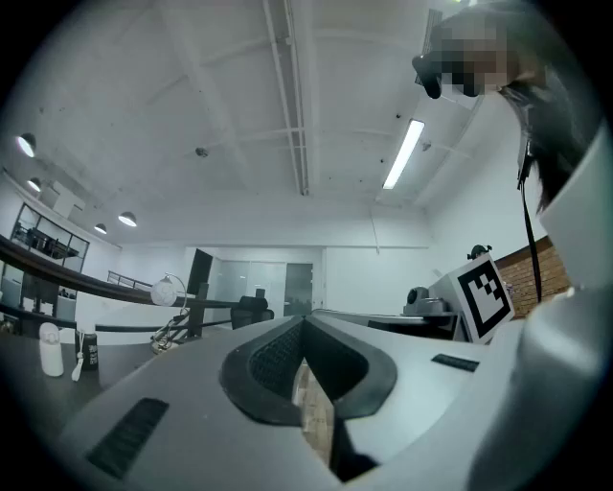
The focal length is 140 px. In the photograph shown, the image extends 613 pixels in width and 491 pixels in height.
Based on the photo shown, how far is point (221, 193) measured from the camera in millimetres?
3520

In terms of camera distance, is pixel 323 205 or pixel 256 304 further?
pixel 323 205

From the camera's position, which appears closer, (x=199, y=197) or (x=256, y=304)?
(x=256, y=304)

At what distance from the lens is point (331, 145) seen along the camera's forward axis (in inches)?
86.23

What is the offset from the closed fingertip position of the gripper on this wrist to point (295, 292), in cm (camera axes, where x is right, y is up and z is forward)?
(-23.6, -139.4, 425.2)

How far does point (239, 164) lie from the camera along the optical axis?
8.625ft

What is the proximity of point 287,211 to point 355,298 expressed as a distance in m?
2.277

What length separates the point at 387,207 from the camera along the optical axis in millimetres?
2996

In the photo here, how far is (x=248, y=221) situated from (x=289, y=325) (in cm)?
338.9

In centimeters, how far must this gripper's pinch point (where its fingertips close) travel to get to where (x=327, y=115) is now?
257.3

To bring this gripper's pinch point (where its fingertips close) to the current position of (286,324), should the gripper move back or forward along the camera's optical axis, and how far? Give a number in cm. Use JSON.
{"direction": "back", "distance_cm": 2.0}

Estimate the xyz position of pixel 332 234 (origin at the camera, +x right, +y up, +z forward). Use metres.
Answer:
(0.607, 0.224, 2.878)

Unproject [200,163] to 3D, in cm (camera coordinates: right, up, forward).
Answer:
(-224.8, 180.9, 254.0)

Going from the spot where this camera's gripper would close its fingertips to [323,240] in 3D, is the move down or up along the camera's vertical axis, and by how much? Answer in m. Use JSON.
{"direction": "up", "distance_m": 0.159}

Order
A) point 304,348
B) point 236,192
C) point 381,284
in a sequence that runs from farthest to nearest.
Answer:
point 236,192
point 381,284
point 304,348

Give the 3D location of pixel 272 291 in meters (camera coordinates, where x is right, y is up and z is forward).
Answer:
(-0.972, -1.462, 4.461)

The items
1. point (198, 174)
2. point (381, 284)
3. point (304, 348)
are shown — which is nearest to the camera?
point (304, 348)

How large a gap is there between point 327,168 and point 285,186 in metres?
1.109

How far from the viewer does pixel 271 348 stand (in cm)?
6.8

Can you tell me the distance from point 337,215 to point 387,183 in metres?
1.188

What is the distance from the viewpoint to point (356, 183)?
9.578 ft

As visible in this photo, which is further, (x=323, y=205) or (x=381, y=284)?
(x=323, y=205)

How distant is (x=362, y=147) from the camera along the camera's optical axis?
212.1 centimetres

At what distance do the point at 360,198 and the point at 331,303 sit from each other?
2.400 metres

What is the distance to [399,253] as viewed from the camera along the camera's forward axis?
8.562 ft

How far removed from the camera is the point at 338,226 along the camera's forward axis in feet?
9.606

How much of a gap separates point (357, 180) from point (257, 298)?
293.0 centimetres
